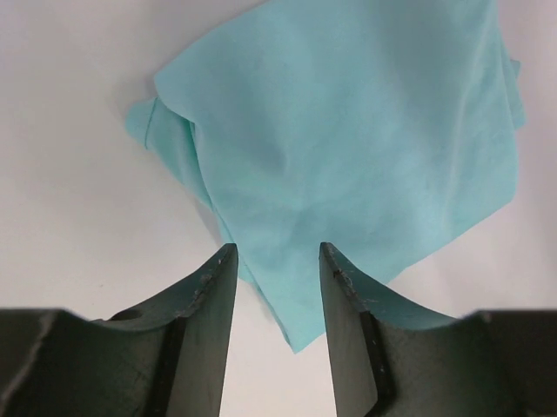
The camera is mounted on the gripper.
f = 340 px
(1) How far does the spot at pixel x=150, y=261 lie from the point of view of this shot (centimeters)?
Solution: It's roughly 23.1 centimeters from the lens.
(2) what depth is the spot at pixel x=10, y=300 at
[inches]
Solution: It's 8.6 inches away.
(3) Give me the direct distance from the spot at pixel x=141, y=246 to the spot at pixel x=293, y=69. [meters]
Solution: 0.151 meters
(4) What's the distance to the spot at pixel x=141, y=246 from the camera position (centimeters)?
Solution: Roughly 22.6 centimeters from the viewpoint.
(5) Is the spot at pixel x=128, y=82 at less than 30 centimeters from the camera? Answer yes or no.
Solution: yes
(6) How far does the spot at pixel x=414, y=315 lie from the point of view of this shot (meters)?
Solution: 0.069 meters, roughly.
